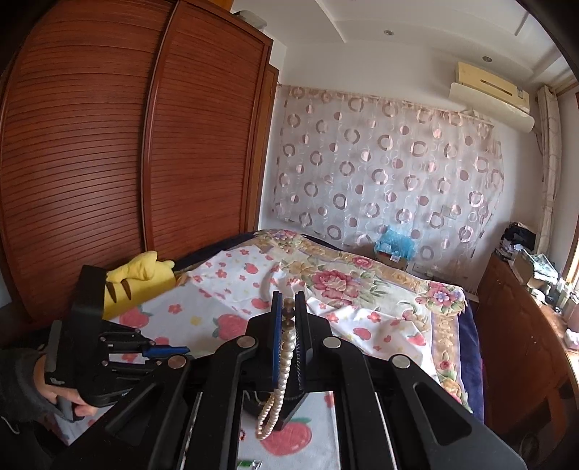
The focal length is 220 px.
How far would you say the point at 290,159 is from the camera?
220.2cm

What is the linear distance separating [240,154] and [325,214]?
1.172 meters

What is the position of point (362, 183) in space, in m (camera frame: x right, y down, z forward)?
(0.686, -0.557, 1.931)

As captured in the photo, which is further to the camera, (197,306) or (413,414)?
(197,306)

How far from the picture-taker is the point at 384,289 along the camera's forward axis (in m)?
1.138

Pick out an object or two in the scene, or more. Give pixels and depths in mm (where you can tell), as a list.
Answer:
- pearl necklace [286,357]
- wooden wardrobe [109,162]: 624 mm

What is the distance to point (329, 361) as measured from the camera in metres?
0.073

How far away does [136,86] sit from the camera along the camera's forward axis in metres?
0.576

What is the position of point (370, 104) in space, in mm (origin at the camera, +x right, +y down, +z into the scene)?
(751, -1280, 1656)

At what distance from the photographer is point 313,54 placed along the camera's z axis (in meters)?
1.733

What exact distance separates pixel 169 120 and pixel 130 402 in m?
1.043

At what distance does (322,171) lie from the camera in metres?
2.085

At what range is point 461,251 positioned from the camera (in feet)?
5.173

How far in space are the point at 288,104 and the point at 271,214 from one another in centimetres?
124.6

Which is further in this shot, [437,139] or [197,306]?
[437,139]

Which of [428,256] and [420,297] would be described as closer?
[420,297]

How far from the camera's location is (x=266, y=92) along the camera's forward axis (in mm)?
1853

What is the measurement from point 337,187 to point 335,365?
6.961ft
